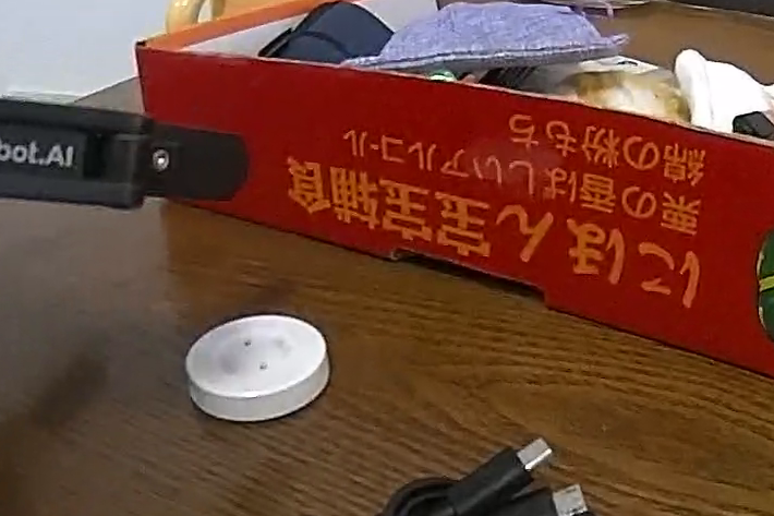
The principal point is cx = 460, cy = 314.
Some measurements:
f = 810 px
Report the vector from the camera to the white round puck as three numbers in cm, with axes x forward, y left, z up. (22.1, 5.3, -0.6)
